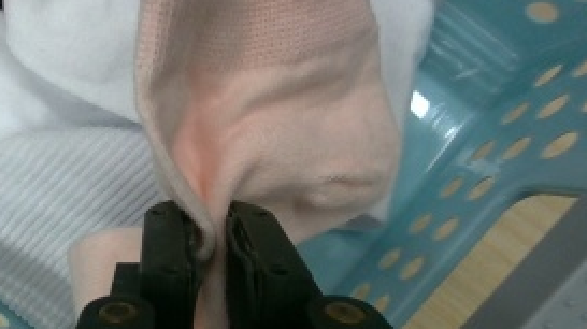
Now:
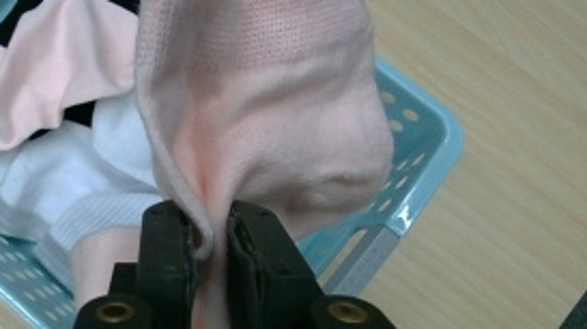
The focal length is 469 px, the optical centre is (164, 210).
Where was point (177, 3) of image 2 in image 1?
moved
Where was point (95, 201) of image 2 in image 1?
[26, 142]
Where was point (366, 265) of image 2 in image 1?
[586, 296]
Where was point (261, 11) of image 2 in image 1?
moved
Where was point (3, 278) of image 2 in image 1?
out of view
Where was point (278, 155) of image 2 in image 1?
moved
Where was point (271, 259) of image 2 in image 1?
on the gripper
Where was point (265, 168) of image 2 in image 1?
moved
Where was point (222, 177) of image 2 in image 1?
moved
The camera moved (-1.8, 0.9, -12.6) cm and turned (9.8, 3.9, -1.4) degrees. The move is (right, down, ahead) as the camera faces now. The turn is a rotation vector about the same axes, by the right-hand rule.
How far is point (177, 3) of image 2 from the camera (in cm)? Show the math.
Match in image 1: it moved, so can't triangulate
Estimated depth ≈ 8.7 cm
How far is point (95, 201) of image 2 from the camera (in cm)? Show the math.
Match in image 1: (26, 142)
Lens distortion: small
With the camera's turn undone = (26, 142) rotated by (-9.8, -3.9, 1.4) degrees = (-7, 218)
Parallax in x = -7 − 95 = -102 px
Pixels from centre = -7 − 164 = -171 px
Depth = (focal length × move right − pixels from centre × move ahead) / parallax = (469 × (-1.8) − (-171) × (-12.6)) / (-102) = (-844.2 − 2154.6) / (-102) = -2998.8 / (-102) = 29.4 cm
